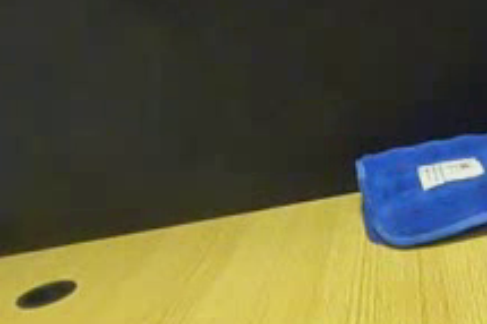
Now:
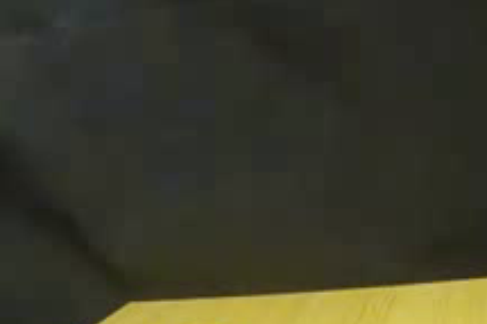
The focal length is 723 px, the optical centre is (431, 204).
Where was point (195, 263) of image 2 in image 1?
[48, 212]
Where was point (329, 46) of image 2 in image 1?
out of view
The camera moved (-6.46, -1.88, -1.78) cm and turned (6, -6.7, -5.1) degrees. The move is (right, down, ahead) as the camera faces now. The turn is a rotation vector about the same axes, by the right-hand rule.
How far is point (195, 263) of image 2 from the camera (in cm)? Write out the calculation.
Match in image 1: (48, 212)
Lens distortion: too large to triangulate
Depth by eye ≈ 69.8 cm
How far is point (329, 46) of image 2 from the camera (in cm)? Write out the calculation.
Match in image 1: out of view, so can't triangulate
Depth by eye ≈ 62.3 cm
